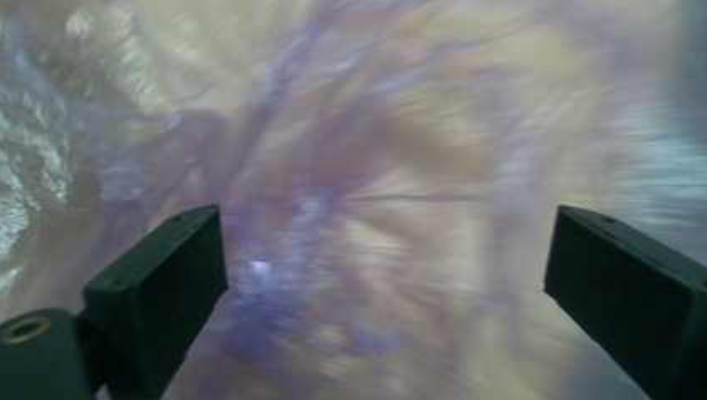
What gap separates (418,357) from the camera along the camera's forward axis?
0.179m

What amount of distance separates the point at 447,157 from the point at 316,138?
0.075 metres

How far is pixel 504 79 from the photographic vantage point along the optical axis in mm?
223

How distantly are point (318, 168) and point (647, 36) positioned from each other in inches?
9.13

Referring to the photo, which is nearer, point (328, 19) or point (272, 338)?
point (272, 338)

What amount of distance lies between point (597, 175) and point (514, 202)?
0.053 metres

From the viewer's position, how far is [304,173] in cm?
20.3

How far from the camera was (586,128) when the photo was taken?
0.216 m

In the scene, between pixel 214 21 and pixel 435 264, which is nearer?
pixel 435 264

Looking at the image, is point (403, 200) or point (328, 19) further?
point (328, 19)

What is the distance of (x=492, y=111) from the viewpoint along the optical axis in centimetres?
21.7

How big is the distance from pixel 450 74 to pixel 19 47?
26.2cm

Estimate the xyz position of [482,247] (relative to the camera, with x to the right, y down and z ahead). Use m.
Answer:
(0.069, 0.026, 0.195)

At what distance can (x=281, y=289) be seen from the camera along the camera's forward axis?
0.186 metres

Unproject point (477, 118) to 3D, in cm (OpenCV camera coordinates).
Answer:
(7.3, -4.8, 21.5)

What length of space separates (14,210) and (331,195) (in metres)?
0.170

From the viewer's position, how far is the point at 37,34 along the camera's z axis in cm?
22.2

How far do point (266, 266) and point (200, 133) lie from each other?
86mm

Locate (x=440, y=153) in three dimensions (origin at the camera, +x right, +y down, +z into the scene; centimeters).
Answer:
(5.0, -2.6, 20.9)

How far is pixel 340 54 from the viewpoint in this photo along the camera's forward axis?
0.224 m

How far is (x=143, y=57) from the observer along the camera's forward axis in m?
0.220
